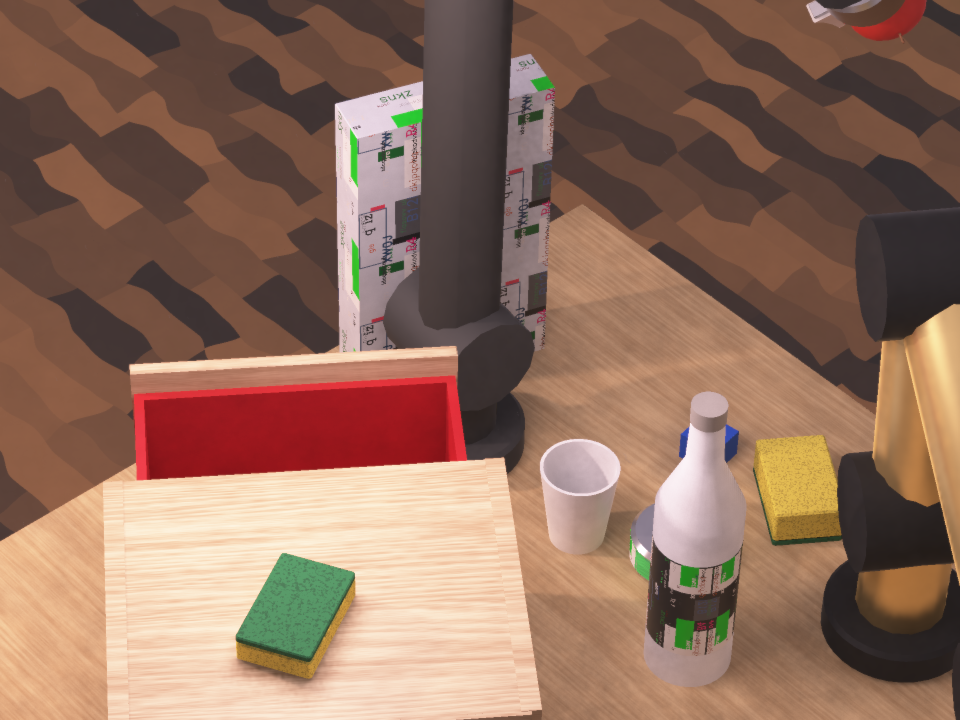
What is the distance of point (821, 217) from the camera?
439.5 centimetres

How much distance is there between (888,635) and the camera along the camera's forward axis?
275.5cm

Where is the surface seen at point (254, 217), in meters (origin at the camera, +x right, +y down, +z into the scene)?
(-0.308, -0.195, 4.377)

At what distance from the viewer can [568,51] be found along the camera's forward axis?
465.7 cm

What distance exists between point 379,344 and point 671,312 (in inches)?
12.29

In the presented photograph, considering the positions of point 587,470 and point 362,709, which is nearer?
point 362,709

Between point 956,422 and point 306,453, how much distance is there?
550 millimetres

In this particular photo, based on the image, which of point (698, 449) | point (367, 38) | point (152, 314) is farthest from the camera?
point (367, 38)

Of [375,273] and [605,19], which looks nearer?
[375,273]

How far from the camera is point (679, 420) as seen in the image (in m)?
2.994

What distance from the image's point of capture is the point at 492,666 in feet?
7.791

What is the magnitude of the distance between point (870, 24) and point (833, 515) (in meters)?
0.439

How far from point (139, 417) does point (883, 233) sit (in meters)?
0.621

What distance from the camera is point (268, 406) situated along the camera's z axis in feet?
8.705

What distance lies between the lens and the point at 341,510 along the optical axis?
2489 millimetres

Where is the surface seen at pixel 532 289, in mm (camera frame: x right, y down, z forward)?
(49, -66, 3002)

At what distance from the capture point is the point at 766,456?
2905 mm
